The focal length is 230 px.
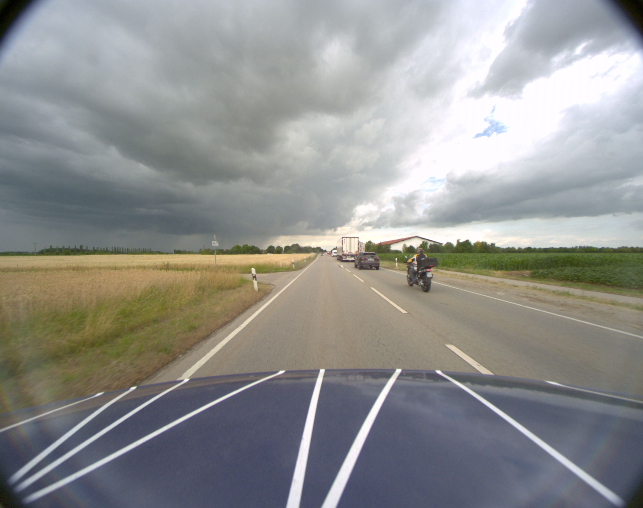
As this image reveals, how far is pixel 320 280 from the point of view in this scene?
13525 millimetres

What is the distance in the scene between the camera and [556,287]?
39.0 feet

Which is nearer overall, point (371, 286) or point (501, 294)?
point (501, 294)

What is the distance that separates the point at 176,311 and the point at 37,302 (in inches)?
154

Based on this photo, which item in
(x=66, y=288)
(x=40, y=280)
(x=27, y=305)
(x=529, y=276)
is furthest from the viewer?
(x=529, y=276)

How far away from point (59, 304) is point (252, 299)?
5.19m

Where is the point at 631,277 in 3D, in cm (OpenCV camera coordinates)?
(1451, 98, 1062)

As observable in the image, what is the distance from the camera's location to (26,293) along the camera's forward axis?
7.26 metres

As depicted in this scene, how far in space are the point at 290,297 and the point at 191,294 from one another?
329 centimetres

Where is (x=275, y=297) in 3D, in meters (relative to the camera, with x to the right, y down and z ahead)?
(-1.83, 1.58, 8.75)

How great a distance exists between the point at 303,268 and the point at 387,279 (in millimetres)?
11837

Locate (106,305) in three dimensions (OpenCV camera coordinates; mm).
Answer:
(-6238, 1401, 6521)

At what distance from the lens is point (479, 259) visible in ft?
77.7

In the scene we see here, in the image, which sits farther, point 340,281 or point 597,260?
point 597,260

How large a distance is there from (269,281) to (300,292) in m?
4.54

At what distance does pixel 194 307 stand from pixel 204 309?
0.46 m

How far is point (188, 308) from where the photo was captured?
6.69m

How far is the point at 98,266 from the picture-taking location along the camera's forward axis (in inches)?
759

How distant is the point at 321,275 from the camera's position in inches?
657

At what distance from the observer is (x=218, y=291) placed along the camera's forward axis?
370 inches

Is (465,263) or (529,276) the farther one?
(465,263)

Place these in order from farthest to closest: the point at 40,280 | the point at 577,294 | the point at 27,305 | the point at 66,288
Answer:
the point at 40,280 > the point at 577,294 > the point at 66,288 > the point at 27,305

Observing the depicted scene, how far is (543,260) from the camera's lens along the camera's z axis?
788 inches
